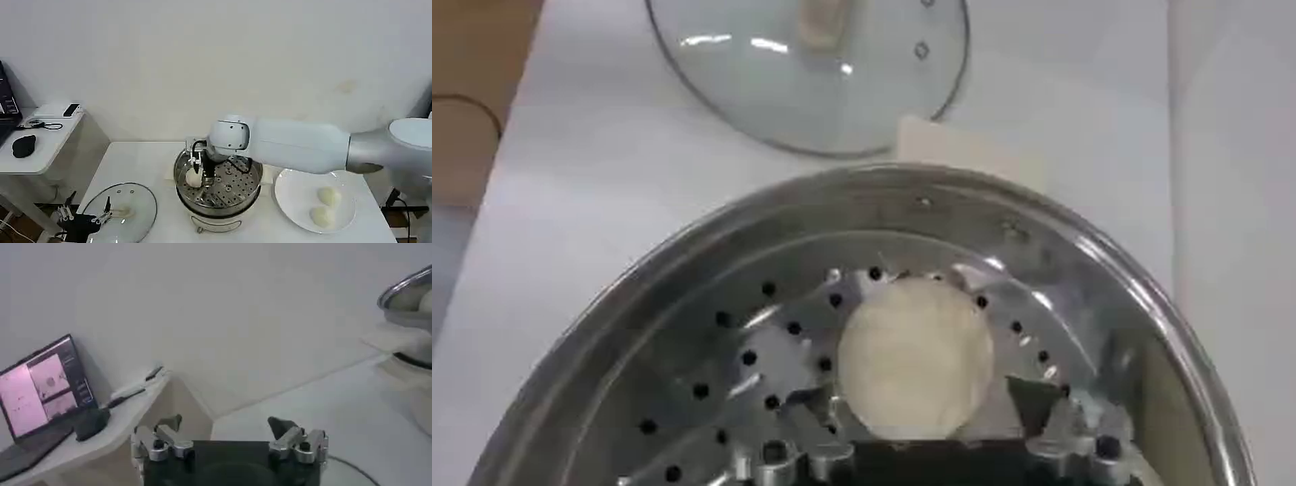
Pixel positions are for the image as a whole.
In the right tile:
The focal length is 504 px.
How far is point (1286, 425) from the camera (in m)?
0.399
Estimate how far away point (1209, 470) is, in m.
0.219
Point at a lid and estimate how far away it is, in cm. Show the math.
Position in the image: (808, 58)
Endpoints: (676, 71), (962, 71)
Apparent size = 962 - 676 = 286 px
Real size ~ 25.4 cm
Depth = focal length * real size / apparent size = 504 * 25.4 / 286 = 44.8 cm
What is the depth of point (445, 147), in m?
0.929
